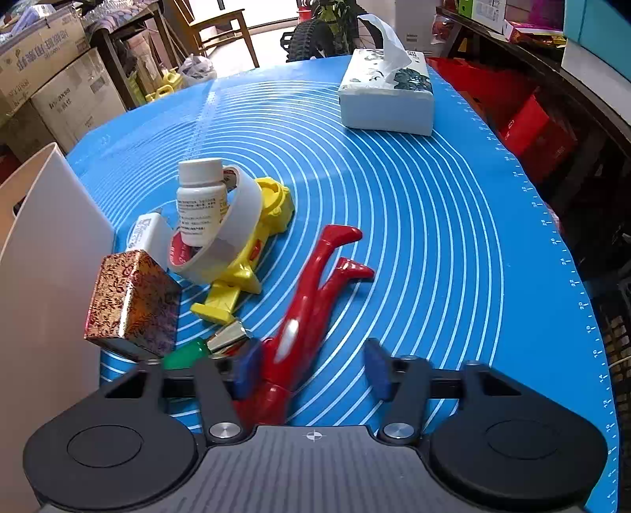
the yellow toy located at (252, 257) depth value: 7.3 inches.
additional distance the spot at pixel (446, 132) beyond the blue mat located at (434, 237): 2.3 inches.
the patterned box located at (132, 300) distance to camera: 5.7 inches.
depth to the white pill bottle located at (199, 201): 7.2 inches.
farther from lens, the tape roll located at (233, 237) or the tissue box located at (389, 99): The tissue box.
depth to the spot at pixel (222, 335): 6.3 inches.
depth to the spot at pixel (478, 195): 8.3 inches.
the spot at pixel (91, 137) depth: 16.0 inches.
